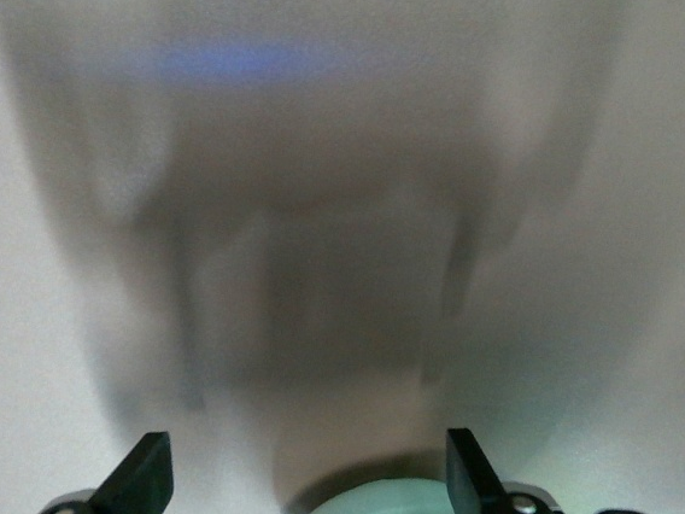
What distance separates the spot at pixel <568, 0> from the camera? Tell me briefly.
Roughly 11.6 centimetres from the viewpoint.

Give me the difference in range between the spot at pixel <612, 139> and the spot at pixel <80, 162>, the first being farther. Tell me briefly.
Roughly 2.0 centimetres.

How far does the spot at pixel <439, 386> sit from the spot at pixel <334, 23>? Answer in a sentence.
It comes to 14.1 centimetres.

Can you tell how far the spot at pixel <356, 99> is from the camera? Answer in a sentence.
It's about 12.1 centimetres away.

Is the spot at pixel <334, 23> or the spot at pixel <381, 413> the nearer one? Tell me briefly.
The spot at pixel <334, 23>, by the look of it.

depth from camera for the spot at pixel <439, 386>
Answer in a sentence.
It's roughly 19.1 centimetres from the lens.

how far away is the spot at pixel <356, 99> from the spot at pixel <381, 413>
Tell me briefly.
Close to 12.9 centimetres.

